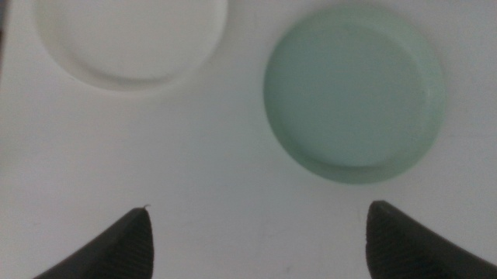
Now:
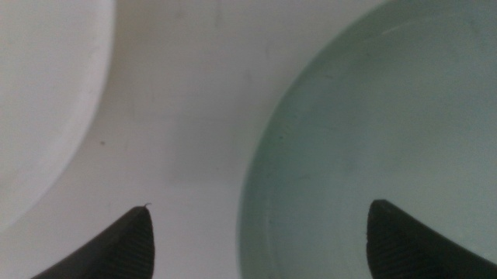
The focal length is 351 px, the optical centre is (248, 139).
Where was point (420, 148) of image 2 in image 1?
[327, 72]
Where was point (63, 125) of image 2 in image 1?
[189, 59]
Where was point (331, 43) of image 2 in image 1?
[290, 33]
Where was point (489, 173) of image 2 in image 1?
[358, 82]
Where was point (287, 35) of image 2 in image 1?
[273, 30]
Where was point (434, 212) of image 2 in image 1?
[336, 98]
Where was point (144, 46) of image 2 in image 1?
[220, 33]
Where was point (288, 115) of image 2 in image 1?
[274, 58]
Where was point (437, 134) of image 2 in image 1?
[334, 67]
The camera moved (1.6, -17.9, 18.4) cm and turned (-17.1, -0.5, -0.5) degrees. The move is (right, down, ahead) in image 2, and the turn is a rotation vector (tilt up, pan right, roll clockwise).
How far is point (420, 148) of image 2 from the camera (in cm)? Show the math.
In image 1: (327, 72)
Lens distortion: small
With the camera's turn undone = (327, 72) rotated by (17.1, 0.5, 0.5) degrees = (340, -46)
Shift in y = -46 - 148 = -194 px
Pixels from centre = -46 - 139 = -185 px
Depth = (focal length * move down - pixels from centre * move ahead) / shift = (351 * (-17.9) - (-185) * 18.4) / (-194) = (-6282.9 - (-3404)) / (-194) = -2878.9 / (-194) = 14.8 cm
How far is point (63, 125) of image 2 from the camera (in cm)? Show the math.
In image 1: (189, 59)
Lens distortion: small
With the camera's turn undone = (189, 59) rotated by (17.1, 0.5, 0.5) degrees = (186, -64)
Shift in y = -64 - 125 = -189 px
Pixels from centre = -64 - 139 = -203 px
Depth = (focal length * move down - pixels from centre * move ahead) / shift = (351 * (-17.9) - (-203) * 18.4) / (-189) = (-6282.9 - (-3735.2)) / (-189) = -2547.7 / (-189) = 13.5 cm
